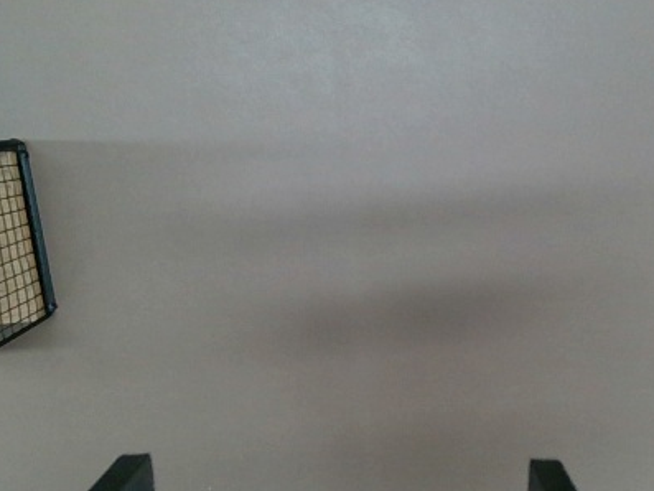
Query: how far away is point 27,416 from the camera in this shot
Tell me briefly.
Result: It's 24.9 inches away.
Query: How much distance lies between point 435,215 and point 503,394, point to point? Tell me briefly.
Result: Just about 7.3 inches.
Query: Would you say point 234,341 lies more than 30 inches from where the camera is? Yes or no?
Result: no
Query: So how far away from us is point 86,330 in this picture? Tell me briefly.
Result: Depth: 24.0 inches.
Query: Point 320,417 is how far from the camera? Tell me briefly.
Result: It's about 24.0 inches away.
Query: need distance point 262,345 to point 27,416
Tell me briefly.
Result: Approximately 9.4 inches.
